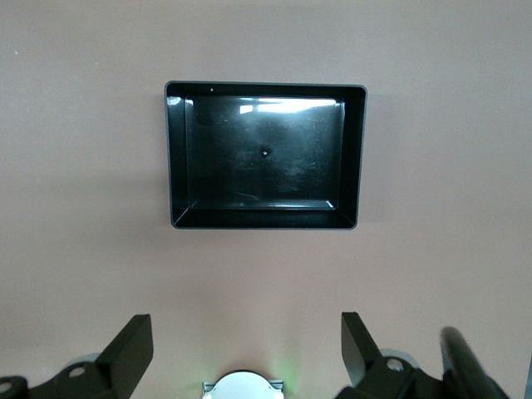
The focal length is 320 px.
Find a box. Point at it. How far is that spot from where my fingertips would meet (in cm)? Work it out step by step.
Where the fingertips would meet: pixel (246, 317), depth ≈ 16.4 cm
Box: pixel (264, 218), depth ≈ 60.2 cm
Ahead = object depth - fingertip depth = 60.2 - 16.4 = 43.8 cm
Right of the fingertips ≈ 0.5 cm
Down from the fingertips ≈ -2.7 cm
Straight-line distance = √(ahead² + right² + down²) = √(43.8² + 0.5² + (-2.7)²) = 43.9 cm
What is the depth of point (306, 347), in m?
0.725
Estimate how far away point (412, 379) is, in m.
0.097
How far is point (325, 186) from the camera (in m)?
0.642
